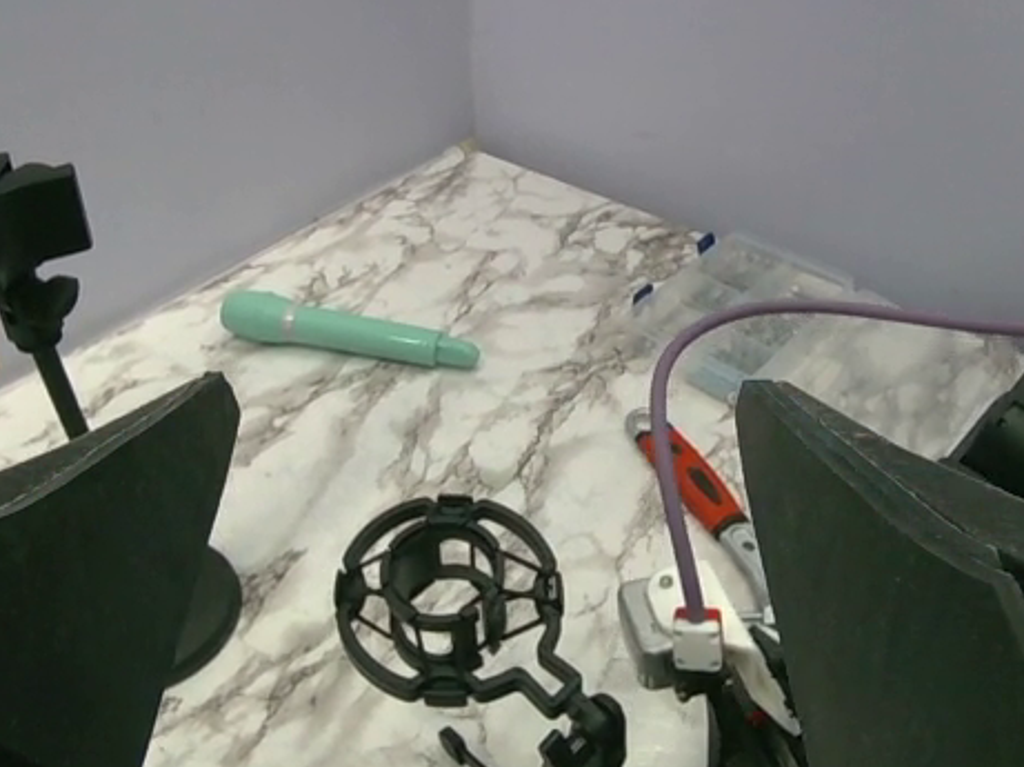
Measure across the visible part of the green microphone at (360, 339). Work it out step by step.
Physical size: about 23.3 cm
Edges: (220, 308), (474, 365)
Apparent size = sqrt((474 - 220)^2 + (365 - 308)^2) = 260 px
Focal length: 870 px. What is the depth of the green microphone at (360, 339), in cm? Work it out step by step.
Distance = focal length * physical size / apparent size = 870 * 23.3 / 260 = 78.0 cm
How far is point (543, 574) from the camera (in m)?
0.369
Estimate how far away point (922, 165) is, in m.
0.814
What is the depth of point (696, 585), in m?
0.359
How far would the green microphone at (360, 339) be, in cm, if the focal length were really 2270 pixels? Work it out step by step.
Distance = focal length * physical size / apparent size = 2270 * 23.3 / 260 = 203.4 cm
